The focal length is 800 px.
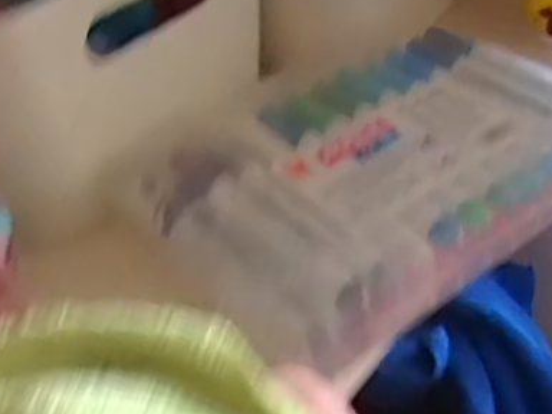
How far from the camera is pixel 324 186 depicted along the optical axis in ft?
0.994

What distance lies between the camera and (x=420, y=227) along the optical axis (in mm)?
280

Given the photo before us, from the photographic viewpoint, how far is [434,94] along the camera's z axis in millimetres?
339

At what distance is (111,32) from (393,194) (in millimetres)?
124

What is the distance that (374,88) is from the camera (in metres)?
0.358

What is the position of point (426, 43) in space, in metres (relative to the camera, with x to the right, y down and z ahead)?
(0.072, -0.079, 0.378)

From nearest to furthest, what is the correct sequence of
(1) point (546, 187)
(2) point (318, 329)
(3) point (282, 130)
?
(2) point (318, 329), (1) point (546, 187), (3) point (282, 130)

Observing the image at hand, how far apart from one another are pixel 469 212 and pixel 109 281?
14.7 cm

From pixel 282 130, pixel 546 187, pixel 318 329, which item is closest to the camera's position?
pixel 318 329

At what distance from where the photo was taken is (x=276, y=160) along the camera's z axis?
320 millimetres

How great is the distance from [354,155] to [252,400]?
0.522 feet

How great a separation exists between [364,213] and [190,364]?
0.419 feet

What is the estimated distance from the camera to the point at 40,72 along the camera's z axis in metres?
0.299

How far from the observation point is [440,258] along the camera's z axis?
281mm

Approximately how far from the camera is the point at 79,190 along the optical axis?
0.327 m

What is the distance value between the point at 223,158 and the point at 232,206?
1.39 inches

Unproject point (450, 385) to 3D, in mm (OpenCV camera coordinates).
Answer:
(101, 104, 458)

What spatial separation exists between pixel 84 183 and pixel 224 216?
61 millimetres

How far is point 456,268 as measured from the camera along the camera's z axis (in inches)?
11.19

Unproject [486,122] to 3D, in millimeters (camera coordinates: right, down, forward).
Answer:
(86, -34, 318)

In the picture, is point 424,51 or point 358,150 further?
point 424,51

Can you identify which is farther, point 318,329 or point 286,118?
point 286,118

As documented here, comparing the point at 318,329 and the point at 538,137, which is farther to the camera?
the point at 538,137
